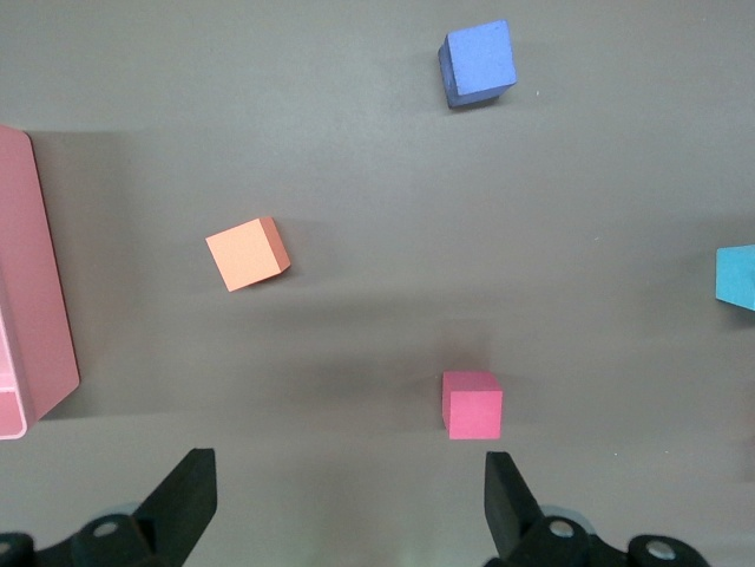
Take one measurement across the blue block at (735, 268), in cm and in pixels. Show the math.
Real span ≈ 6.5 cm
Endpoints: (735, 247), (735, 304)
Apparent span = 304 - 247 = 57 px
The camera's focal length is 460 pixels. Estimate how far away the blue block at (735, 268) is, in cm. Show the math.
Depth = focal length * real span / apparent span = 460 * 6.5 / 57 = 52.5 cm
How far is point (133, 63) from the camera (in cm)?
48.5
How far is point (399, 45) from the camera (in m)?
0.49
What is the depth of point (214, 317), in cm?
54.5
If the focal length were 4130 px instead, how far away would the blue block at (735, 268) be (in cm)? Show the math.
Depth = focal length * real span / apparent span = 4130 * 6.5 / 57 = 471.0 cm
